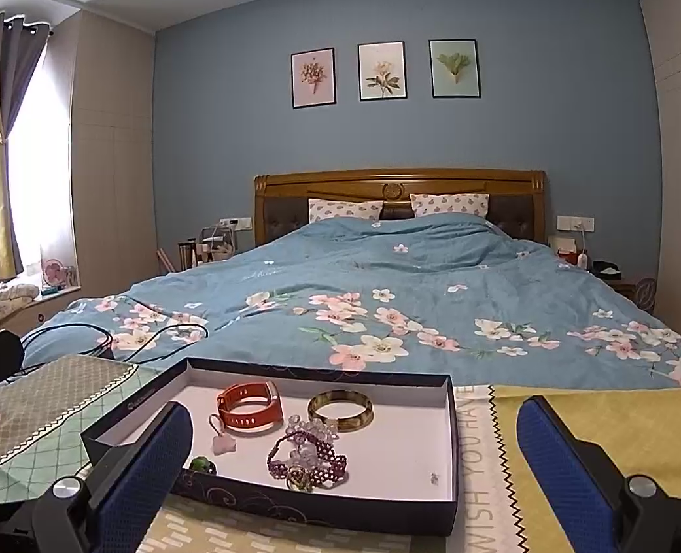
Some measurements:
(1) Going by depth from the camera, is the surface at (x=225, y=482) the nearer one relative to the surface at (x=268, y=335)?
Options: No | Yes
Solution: Yes
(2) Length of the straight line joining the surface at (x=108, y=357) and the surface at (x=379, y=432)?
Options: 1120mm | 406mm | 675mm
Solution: 675mm
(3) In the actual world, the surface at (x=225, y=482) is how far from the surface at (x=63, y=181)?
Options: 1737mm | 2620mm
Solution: 2620mm
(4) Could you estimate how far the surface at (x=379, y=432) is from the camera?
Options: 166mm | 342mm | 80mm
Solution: 342mm
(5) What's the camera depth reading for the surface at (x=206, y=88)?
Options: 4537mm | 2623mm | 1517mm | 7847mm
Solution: 2623mm
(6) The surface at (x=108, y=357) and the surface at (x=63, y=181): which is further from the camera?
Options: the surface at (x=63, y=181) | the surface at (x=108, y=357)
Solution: the surface at (x=63, y=181)
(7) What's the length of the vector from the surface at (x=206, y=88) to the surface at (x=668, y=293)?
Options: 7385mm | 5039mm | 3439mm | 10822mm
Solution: 3439mm
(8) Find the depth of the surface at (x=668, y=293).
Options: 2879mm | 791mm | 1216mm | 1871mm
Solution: 1871mm
